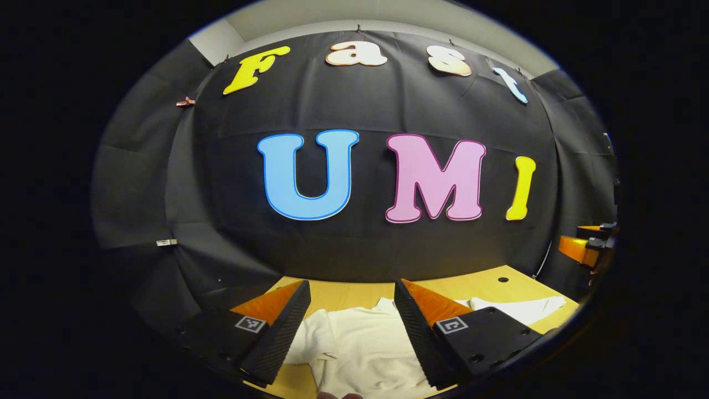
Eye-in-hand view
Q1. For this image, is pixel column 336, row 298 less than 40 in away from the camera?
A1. yes

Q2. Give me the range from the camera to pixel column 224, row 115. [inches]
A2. Its depth is about 16.0 in.

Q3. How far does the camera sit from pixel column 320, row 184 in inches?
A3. I'd say 18.4 in.

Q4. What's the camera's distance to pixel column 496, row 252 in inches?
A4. I'd estimate 19.7 in.

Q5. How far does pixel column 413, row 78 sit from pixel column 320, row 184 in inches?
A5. I'd say 18.4 in.

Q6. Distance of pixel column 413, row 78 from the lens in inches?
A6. Close to 15.2 in.

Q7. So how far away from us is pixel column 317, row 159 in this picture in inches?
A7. Its depth is about 17.8 in.

